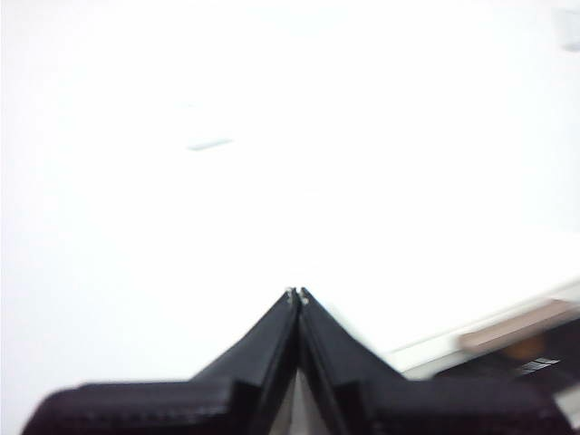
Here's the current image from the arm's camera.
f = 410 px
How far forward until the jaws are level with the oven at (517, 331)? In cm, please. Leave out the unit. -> 26
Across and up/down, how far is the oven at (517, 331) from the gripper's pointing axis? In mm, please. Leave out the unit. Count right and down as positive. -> [+232, +194]
